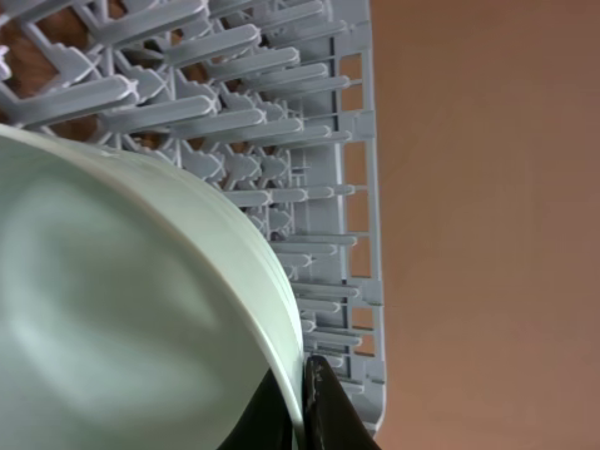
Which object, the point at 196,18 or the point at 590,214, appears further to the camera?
the point at 590,214

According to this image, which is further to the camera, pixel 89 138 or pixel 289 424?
pixel 89 138

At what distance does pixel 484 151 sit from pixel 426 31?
0.17 meters

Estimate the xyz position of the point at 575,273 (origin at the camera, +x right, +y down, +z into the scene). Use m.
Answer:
(0.336, 0.060, 0.494)

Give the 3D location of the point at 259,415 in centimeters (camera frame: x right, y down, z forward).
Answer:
(-0.6, 3.0, 6.4)

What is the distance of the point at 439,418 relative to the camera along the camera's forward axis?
57.2 cm

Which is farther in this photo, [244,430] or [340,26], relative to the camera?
[340,26]

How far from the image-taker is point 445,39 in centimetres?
50.6

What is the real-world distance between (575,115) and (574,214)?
0.381 feet

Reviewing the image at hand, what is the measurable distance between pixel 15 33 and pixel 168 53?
9.8 centimetres

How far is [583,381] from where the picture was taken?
0.51 metres

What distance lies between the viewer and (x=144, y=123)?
241mm

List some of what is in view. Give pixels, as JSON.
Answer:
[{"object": "light blue bowl", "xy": [89, 288]}, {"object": "dishwasher rack", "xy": [315, 188]}]

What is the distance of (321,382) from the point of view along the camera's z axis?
7.5cm

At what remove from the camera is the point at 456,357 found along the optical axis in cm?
55.3

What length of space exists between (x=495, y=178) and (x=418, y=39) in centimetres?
20.2

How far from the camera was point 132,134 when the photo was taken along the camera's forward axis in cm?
27.3

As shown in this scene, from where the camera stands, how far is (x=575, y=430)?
51.5 centimetres
